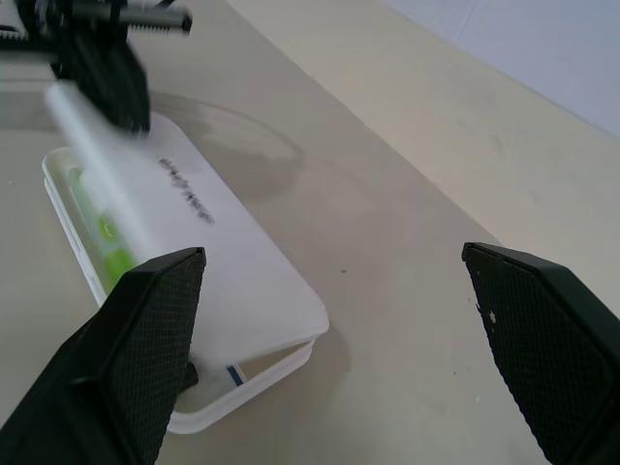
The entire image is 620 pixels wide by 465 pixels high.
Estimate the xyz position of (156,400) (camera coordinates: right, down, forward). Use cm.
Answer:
(-2.7, 3.1, 6.9)

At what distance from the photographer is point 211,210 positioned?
0.213m

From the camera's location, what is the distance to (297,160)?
0.320 metres

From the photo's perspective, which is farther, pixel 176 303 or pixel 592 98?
pixel 592 98

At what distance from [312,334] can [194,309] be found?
100mm

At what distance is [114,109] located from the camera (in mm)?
215

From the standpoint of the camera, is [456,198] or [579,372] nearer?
[579,372]

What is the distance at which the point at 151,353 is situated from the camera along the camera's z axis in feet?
0.223

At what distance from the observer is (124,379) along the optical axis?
59 millimetres

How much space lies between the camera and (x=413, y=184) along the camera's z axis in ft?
1.115

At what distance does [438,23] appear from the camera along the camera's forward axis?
639 mm

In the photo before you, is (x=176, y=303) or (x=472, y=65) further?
(x=472, y=65)

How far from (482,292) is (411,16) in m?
0.729

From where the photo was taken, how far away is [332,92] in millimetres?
429

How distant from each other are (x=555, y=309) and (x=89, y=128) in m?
0.243

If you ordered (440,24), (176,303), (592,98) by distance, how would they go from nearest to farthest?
(176,303) → (592,98) → (440,24)

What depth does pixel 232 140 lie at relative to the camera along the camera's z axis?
316 mm

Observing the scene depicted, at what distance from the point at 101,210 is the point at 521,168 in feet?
1.324

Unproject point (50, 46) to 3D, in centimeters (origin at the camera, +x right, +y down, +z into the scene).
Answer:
(-14.0, -10.2, 20.8)

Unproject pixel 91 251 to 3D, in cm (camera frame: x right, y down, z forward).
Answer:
(-11.8, 1.1, 21.0)

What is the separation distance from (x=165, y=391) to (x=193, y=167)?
0.180 meters

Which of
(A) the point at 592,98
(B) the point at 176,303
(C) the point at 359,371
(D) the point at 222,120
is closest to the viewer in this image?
(B) the point at 176,303

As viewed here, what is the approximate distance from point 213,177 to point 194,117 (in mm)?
118
